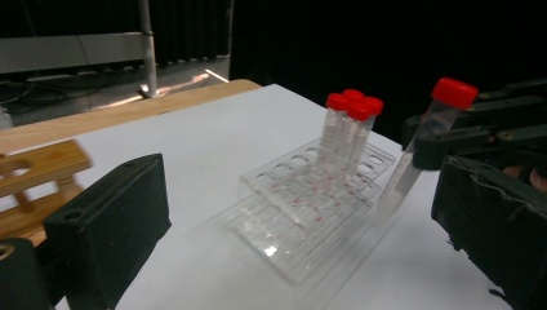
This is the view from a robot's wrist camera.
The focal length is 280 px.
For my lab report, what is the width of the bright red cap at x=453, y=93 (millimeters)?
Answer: Approximately 14 millimeters
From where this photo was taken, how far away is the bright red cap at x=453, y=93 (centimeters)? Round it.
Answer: Approximately 15 centimeters
